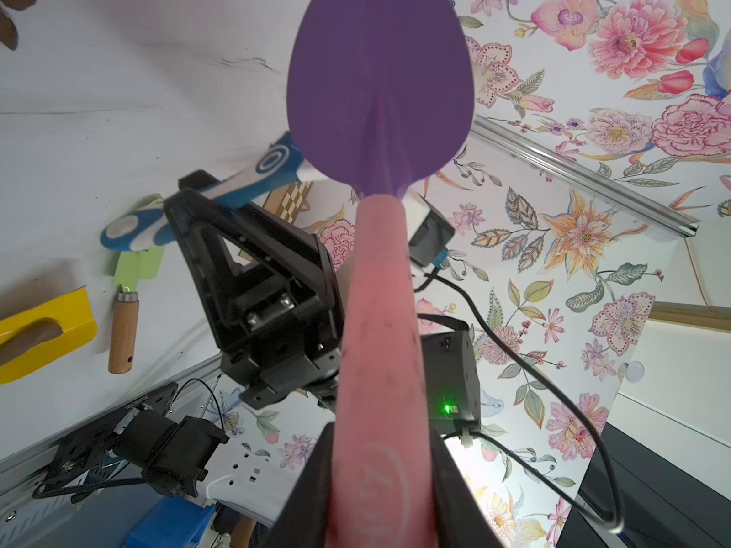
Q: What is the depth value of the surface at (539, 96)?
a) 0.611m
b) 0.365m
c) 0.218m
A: a
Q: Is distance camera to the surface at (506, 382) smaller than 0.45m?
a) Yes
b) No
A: b
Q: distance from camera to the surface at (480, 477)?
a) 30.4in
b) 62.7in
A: a
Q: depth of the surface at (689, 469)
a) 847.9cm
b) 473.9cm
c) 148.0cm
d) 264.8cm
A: c
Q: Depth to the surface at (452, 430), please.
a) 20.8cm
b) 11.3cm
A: a
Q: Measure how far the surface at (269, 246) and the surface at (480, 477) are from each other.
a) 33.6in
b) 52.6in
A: a
